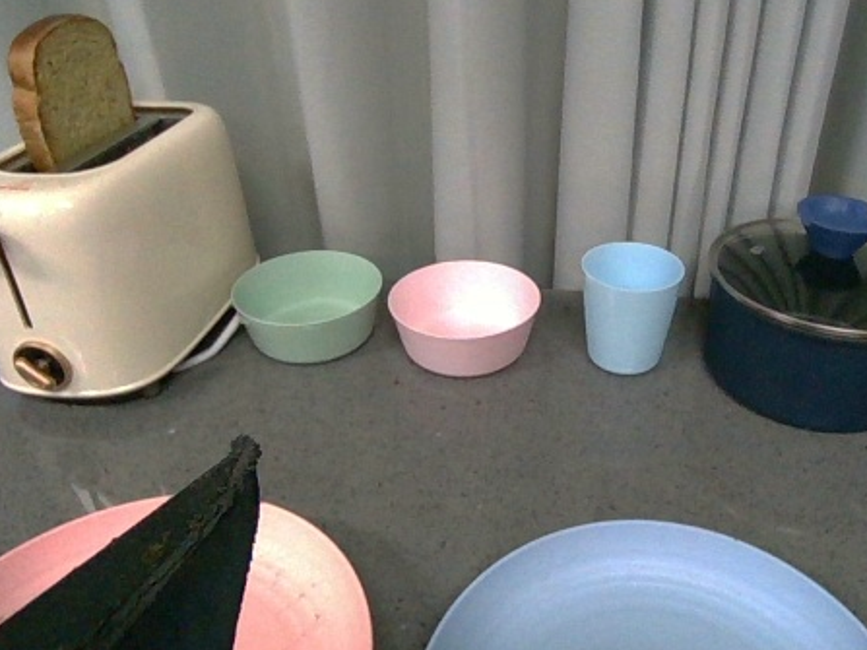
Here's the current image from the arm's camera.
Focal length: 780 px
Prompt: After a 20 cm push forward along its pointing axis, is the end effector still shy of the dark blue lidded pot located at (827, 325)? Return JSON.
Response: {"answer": true}

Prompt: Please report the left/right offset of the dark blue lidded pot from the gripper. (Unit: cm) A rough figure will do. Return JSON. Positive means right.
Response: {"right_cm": 19}

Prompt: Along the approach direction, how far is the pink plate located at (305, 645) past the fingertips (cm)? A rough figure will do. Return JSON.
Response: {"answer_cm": 16}

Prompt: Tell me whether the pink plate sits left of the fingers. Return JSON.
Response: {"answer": true}

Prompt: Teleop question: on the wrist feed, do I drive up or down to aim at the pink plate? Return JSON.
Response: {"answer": "down"}

